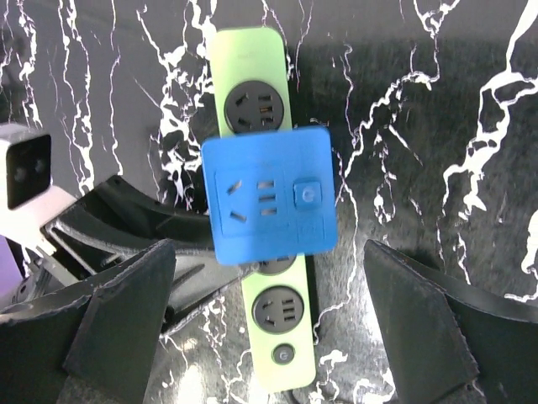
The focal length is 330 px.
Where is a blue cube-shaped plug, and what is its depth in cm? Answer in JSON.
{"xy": [270, 184], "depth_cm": 15.0}
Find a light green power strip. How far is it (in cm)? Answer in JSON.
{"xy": [244, 54], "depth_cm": 19.6}
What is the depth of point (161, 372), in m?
0.337
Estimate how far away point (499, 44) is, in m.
0.183
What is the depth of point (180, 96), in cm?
25.8
